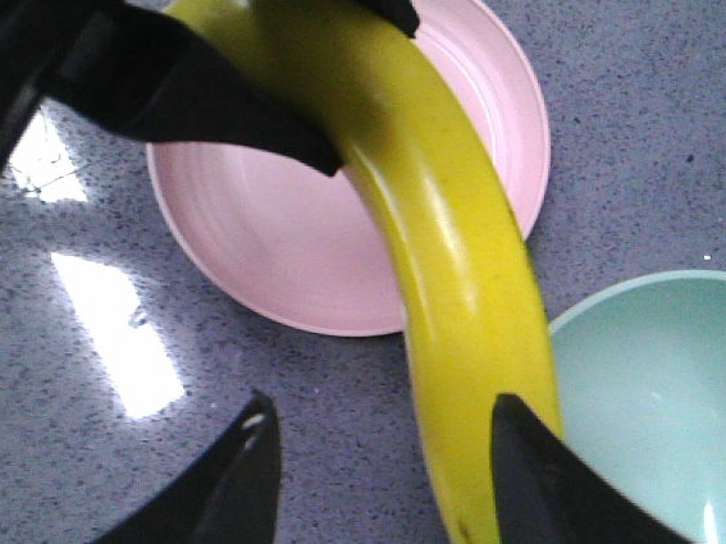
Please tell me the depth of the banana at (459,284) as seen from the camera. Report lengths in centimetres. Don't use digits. fifteen centimetres
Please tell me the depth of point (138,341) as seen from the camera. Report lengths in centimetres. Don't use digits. thirty-one centimetres
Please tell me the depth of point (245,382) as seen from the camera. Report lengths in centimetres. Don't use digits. thirty-one centimetres
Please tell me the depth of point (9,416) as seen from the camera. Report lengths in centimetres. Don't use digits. twenty-nine centimetres
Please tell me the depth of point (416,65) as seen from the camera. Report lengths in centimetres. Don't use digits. sixteen centimetres
